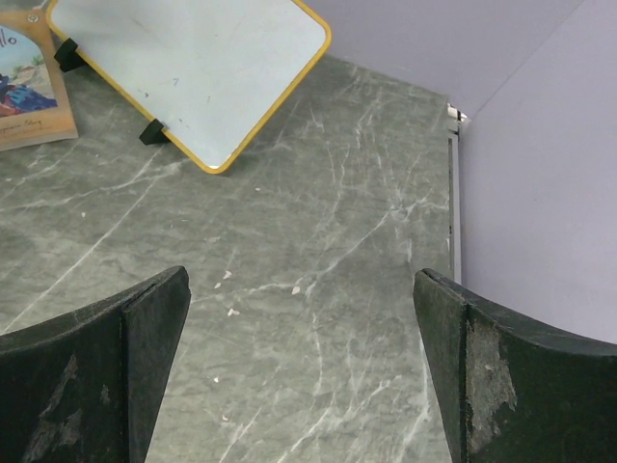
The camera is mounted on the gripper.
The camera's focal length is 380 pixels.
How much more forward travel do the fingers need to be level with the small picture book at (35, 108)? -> 29.0 cm
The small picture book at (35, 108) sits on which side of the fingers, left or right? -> left
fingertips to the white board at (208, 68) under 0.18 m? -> no
